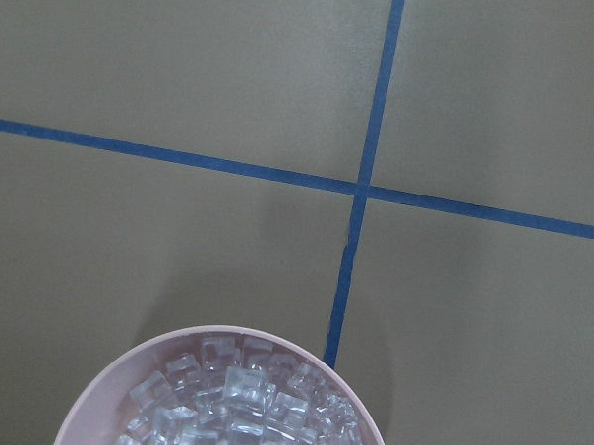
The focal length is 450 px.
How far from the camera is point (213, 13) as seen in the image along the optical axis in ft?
1.281

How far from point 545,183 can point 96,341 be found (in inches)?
14.78

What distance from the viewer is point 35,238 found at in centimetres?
37.8

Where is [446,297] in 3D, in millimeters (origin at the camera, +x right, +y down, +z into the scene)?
(115, 58, 348)

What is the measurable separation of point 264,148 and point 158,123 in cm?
9.2

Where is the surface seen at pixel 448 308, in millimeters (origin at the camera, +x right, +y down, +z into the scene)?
(116, 66, 347)

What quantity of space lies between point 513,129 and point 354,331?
204 mm

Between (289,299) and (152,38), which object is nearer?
(289,299)

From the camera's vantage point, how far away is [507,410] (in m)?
0.336

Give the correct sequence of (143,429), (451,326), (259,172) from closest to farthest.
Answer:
(143,429) < (451,326) < (259,172)

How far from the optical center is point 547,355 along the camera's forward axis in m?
0.338

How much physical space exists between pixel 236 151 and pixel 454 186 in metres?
0.177

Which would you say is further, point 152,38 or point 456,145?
point 152,38

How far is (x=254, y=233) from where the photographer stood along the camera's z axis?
365mm

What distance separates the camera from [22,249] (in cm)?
37.8

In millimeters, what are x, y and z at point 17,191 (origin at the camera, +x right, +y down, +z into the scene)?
(-235, -26, 385)

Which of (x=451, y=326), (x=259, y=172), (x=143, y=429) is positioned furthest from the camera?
(x=259, y=172)

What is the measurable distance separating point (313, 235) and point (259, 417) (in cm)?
14.1

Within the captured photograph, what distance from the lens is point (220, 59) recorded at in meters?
0.385

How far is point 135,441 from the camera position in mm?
307

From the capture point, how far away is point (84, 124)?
0.387 m

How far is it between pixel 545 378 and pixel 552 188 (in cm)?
14.5
